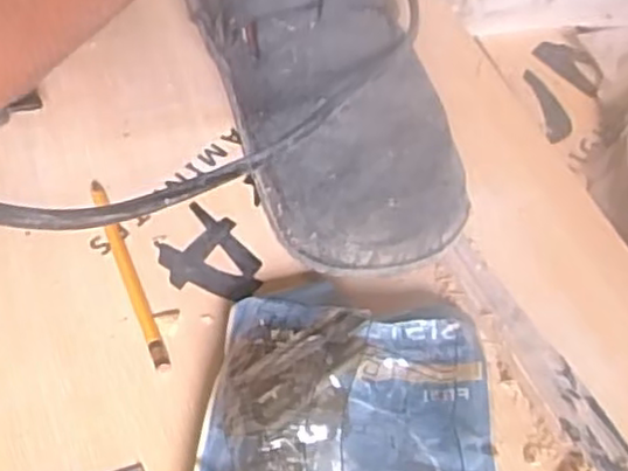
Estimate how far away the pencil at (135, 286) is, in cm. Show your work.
Edges: (94, 180), (164, 369)
Physical size across the line of sight: about 10.4 cm
Apparent size = sqrt((164 - 94)^2 + (369 - 180)^2) = 202 px
Focal length: about 800 px
Distance from the camera = focal length * physical size / apparent size = 800 * 10.4 / 202 = 41.2 cm
